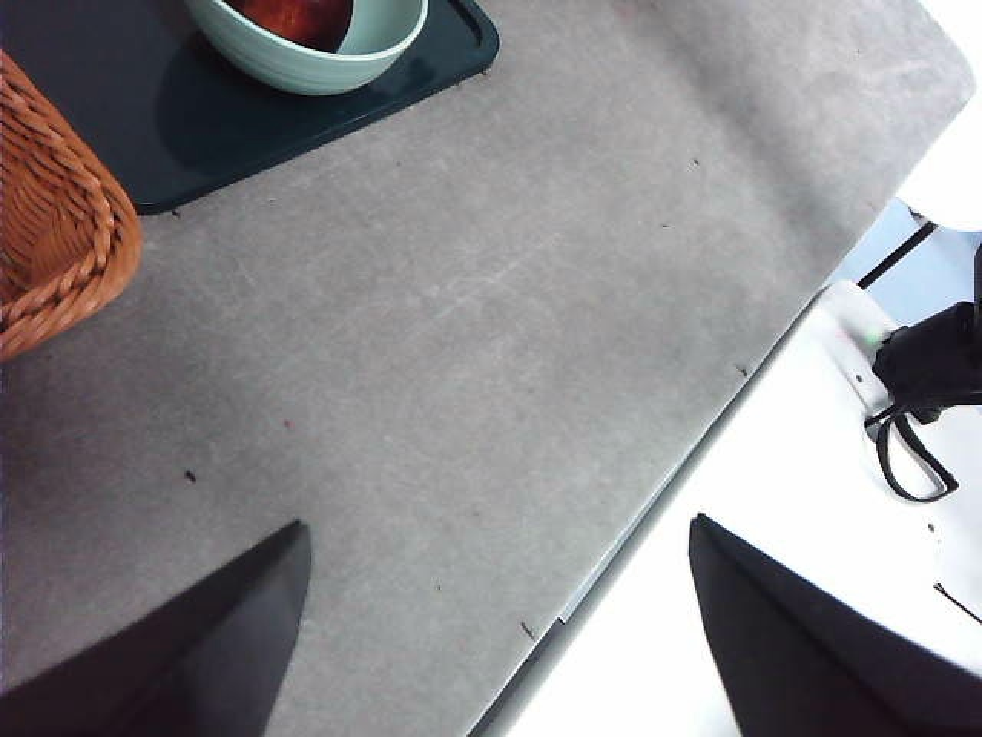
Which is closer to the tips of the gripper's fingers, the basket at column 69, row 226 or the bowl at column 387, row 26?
basket
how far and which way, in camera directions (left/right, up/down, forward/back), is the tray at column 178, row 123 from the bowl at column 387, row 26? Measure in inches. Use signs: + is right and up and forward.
[-4, -3, -1]
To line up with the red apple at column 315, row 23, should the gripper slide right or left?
left
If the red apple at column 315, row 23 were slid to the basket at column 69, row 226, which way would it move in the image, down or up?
down
